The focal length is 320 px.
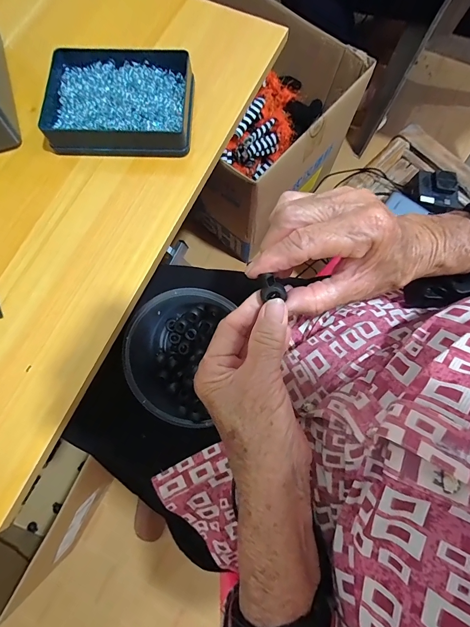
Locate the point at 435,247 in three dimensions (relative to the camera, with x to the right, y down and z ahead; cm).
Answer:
(14.9, -4.9, 23.7)

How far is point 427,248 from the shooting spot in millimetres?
233

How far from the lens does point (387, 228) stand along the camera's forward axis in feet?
0.625

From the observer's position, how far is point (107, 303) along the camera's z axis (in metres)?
0.304

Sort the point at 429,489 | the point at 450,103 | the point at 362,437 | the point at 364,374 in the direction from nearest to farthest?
the point at 429,489 → the point at 362,437 → the point at 364,374 → the point at 450,103

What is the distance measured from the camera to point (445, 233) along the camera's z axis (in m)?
0.239

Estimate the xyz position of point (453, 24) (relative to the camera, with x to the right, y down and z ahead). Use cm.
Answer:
(41.0, -54.3, 59.8)

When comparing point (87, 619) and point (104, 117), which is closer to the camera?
point (104, 117)

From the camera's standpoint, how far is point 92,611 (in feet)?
2.114

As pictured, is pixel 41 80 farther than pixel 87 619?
No

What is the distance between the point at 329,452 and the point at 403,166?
647 millimetres

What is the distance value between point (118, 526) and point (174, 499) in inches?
20.59

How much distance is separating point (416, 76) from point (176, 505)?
134.1cm

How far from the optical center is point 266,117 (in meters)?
0.685

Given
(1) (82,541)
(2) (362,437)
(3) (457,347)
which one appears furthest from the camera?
(1) (82,541)

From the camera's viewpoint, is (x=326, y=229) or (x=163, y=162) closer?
(x=326, y=229)

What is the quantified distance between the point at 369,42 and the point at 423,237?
1047 millimetres

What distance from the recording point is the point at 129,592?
0.664 metres

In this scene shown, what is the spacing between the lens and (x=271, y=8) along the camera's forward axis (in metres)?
0.627

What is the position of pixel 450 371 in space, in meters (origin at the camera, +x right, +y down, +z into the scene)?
(0.129, 0.035, 0.190)

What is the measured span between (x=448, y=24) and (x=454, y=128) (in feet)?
1.555

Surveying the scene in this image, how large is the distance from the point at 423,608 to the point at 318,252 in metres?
0.191

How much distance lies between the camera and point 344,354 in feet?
0.935
